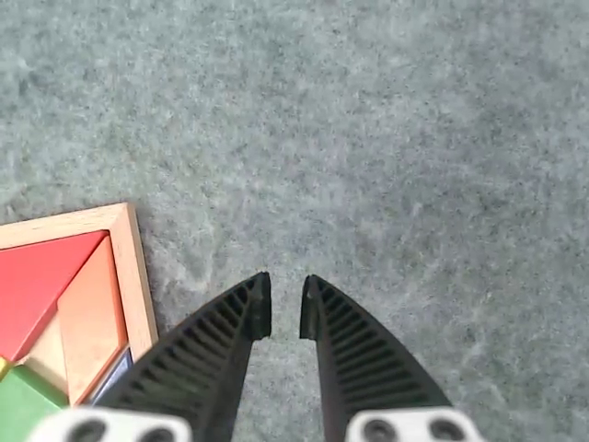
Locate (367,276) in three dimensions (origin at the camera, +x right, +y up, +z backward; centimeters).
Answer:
(3.0, -2.6, -19.3)

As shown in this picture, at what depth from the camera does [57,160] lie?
0.193m

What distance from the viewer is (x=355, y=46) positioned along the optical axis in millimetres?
202

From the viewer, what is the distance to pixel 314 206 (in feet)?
0.640

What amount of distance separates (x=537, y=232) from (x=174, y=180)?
17.3 cm

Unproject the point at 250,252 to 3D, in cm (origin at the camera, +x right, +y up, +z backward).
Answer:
(-2.5, -1.5, -19.3)

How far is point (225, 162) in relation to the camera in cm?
19.5

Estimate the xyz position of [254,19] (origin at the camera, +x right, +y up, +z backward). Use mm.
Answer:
(-24, 97, -202)

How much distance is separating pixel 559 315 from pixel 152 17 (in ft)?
0.781

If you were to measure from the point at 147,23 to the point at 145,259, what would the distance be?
11.2cm

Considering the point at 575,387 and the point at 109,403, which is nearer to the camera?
the point at 109,403

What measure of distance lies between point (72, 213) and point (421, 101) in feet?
0.552

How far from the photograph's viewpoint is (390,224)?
195 millimetres

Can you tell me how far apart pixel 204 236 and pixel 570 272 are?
0.564ft

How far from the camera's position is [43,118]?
0.637ft

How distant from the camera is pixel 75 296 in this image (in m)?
0.180

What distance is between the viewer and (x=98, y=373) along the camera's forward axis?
178 mm

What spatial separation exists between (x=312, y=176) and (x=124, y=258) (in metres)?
0.092

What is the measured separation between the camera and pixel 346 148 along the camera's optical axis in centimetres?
19.8

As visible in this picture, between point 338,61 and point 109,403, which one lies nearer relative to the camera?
point 109,403

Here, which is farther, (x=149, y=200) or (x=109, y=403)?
(x=149, y=200)
